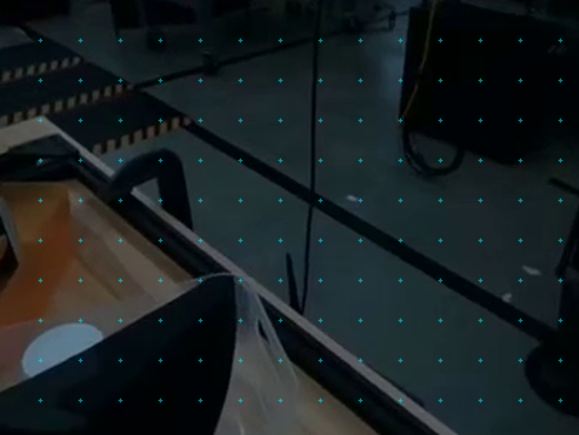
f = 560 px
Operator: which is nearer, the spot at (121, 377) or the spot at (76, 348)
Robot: the spot at (121, 377)
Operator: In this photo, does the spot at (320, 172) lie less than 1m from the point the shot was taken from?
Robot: no
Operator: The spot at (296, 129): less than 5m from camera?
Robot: yes
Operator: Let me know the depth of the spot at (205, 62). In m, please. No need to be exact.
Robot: Maybe 3.1m.
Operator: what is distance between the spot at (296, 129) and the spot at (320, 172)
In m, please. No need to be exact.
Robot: Somewhere around 0.4m.
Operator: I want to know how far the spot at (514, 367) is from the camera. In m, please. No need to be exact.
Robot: I'd estimate 1.5m.
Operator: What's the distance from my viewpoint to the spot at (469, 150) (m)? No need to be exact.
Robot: 2.4m from the camera.
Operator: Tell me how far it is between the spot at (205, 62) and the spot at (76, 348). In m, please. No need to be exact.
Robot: My estimate is 2.9m.
